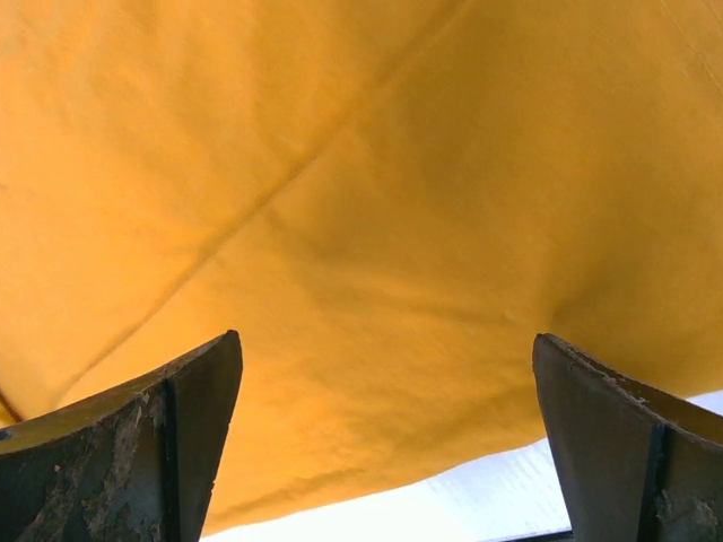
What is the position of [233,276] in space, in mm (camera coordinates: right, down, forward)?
(-50, 2, 196)

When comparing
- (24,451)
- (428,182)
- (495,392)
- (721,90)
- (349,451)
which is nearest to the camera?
(24,451)

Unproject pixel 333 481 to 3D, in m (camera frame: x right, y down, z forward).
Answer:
(-0.012, 0.097, 0.224)

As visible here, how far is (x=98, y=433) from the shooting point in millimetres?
79

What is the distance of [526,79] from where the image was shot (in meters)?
0.124

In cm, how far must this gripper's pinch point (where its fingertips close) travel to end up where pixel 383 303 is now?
2.5

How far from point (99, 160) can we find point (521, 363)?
176 millimetres

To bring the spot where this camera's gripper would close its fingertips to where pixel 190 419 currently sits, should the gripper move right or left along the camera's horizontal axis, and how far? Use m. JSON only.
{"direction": "left", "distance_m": 0.046}

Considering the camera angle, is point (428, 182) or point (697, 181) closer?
point (697, 181)

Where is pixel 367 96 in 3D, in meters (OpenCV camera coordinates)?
(0.002, -0.051, 0.144)

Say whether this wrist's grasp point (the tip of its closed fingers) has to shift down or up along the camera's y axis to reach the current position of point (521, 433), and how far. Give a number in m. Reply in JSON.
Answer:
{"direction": "down", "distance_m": 0.037}

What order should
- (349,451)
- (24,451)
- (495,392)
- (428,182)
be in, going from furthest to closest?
(349,451) → (495,392) → (428,182) → (24,451)

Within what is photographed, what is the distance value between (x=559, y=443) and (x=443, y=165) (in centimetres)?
8.3

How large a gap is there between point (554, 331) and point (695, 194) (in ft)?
0.184

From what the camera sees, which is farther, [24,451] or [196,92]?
[196,92]

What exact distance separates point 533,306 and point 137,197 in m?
0.155

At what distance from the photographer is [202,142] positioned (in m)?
0.174

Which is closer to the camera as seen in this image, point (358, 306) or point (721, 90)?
point (721, 90)

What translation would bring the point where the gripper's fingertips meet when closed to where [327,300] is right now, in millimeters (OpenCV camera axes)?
(-20, -10, 32)

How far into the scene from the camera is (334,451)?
0.215 meters

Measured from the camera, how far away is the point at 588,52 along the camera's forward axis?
0.116 meters

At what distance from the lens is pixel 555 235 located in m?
0.138

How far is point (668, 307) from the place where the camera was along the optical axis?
0.436 ft

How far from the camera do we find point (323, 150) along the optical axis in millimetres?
157

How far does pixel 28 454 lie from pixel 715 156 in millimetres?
147

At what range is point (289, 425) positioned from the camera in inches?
8.64
